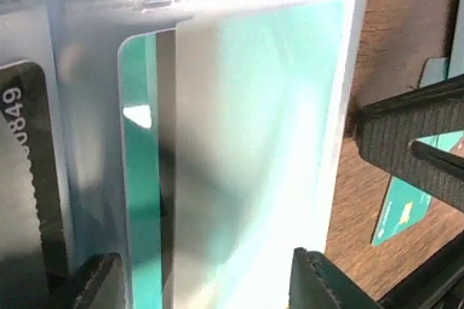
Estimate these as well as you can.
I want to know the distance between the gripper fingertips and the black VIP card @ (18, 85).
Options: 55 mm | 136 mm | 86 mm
55 mm
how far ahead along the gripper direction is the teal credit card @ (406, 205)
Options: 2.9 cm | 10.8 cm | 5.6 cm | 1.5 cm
10.8 cm
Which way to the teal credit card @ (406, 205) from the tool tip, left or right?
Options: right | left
right
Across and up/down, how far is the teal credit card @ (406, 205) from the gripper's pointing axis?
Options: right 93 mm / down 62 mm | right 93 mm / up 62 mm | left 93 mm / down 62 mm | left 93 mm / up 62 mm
right 93 mm / down 62 mm
